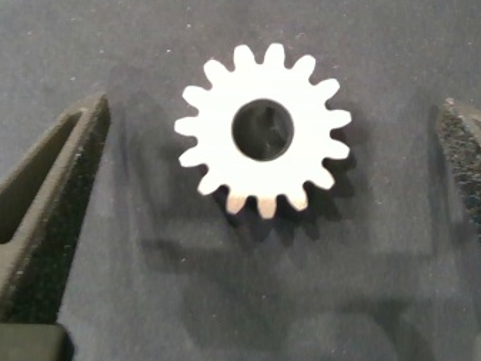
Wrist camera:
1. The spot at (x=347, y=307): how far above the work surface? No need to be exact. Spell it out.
zero centimetres
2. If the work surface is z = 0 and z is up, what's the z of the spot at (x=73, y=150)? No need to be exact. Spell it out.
four centimetres
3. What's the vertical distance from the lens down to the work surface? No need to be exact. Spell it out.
fourteen centimetres
